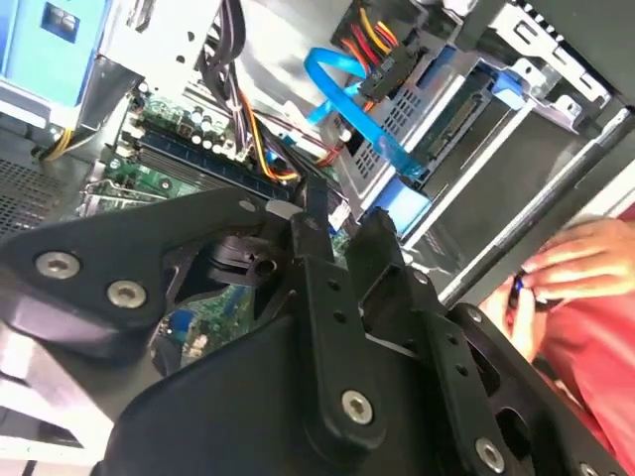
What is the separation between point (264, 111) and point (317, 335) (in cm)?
29.9

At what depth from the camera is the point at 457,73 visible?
0.661 ft

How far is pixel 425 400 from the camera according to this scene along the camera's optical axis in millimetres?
80

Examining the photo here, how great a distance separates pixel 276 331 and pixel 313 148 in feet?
0.781

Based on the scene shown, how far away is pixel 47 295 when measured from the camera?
59mm

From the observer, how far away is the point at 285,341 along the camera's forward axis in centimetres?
7.8

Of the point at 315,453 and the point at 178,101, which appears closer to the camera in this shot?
the point at 315,453

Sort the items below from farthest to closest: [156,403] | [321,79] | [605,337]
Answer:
[605,337] → [321,79] → [156,403]

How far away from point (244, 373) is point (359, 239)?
3.77 inches

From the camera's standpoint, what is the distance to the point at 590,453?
8.0 cm

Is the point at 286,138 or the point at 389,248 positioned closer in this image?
the point at 389,248

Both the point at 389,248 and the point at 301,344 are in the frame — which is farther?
the point at 389,248

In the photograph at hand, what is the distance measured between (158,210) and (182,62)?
9.7 centimetres

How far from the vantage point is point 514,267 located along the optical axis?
0.246m

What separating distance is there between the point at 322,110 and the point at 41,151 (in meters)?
0.223

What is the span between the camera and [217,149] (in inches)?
12.78

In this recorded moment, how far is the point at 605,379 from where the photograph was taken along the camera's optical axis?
64.3cm

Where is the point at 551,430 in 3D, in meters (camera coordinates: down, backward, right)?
(0.042, -0.084, 0.051)

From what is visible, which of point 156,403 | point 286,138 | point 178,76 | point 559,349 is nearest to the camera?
point 156,403

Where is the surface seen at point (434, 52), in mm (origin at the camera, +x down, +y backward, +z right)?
(-110, -234, 71)

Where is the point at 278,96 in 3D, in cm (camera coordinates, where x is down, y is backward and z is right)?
(-11.9, -33.5, -3.2)

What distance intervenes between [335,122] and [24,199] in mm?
226

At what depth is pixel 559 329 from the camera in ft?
2.308
